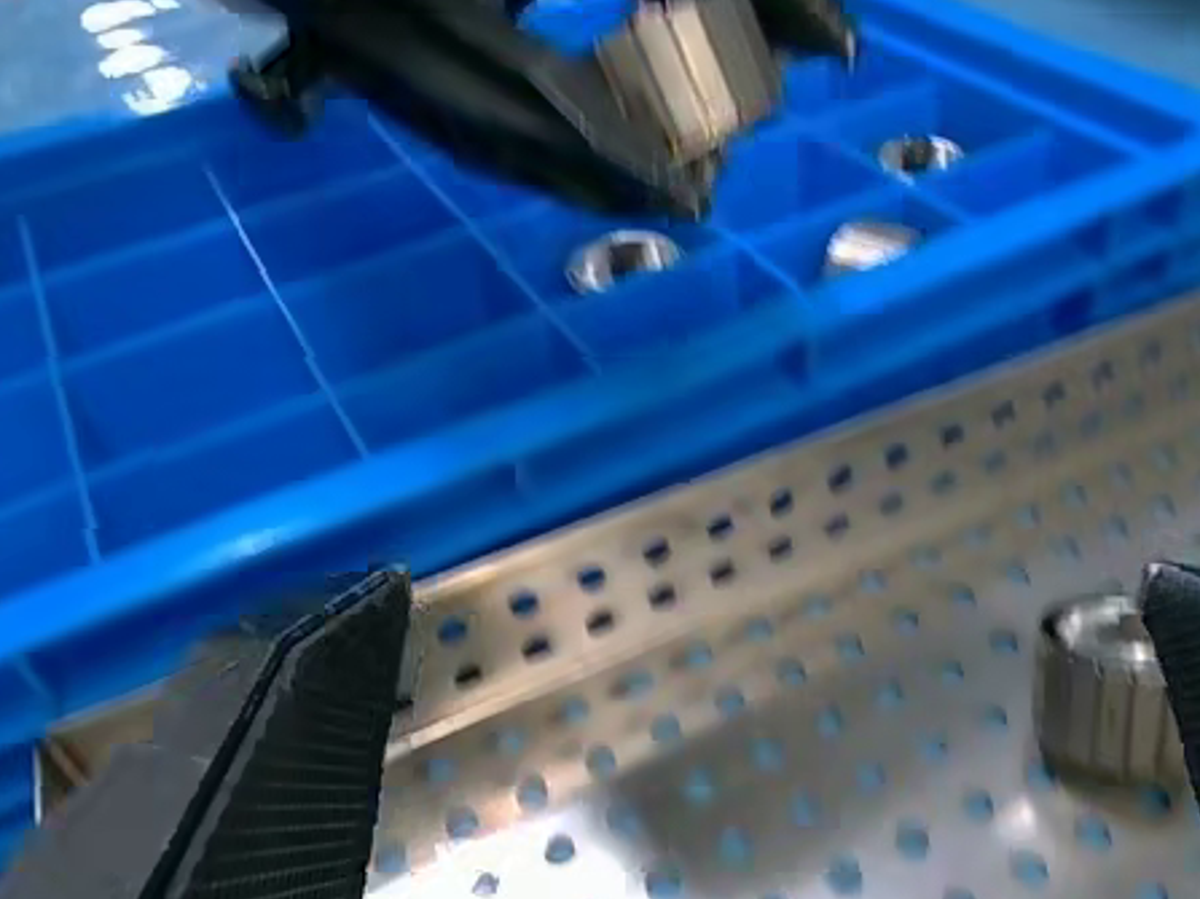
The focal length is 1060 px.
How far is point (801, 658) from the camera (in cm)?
22.8
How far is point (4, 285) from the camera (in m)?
0.338
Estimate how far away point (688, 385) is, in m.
0.214
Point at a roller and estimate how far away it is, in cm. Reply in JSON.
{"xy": [1099, 682], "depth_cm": 18.8}
